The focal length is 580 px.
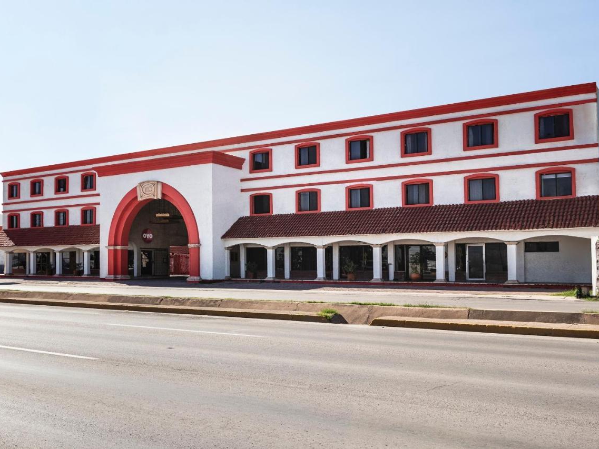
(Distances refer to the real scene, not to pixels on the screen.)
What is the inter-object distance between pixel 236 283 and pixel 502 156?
16.6 m

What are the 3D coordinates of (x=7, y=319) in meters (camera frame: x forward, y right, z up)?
(15.67, -7.95, -2.58)

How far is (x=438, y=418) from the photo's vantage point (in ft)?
19.3

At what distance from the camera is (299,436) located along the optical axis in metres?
5.36

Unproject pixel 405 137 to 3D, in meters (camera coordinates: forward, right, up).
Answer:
(33.24, 6.11, 5.05)

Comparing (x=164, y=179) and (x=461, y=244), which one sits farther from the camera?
(x=164, y=179)

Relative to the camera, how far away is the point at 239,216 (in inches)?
1511

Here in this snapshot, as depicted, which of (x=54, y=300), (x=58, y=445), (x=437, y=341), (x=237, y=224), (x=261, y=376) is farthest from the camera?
(x=237, y=224)

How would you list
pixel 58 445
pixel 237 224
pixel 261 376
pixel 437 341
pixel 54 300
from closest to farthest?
pixel 58 445
pixel 261 376
pixel 437 341
pixel 54 300
pixel 237 224

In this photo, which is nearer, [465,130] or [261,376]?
[261,376]

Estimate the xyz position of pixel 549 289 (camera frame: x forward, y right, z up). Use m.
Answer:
(26.55, 11.55, -3.02)

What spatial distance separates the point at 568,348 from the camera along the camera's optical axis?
1033 centimetres

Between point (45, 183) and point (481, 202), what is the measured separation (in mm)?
37805

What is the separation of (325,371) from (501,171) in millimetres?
24661

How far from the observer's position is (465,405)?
6386mm

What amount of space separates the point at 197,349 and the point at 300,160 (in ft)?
90.0

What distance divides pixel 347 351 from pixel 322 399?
3.40 m

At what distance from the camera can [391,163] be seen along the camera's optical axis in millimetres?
33519

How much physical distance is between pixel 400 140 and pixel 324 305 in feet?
63.3

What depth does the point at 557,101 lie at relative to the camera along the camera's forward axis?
2877cm

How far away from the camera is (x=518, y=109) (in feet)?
97.8

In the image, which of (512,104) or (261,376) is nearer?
(261,376)

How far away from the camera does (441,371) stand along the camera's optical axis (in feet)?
27.0
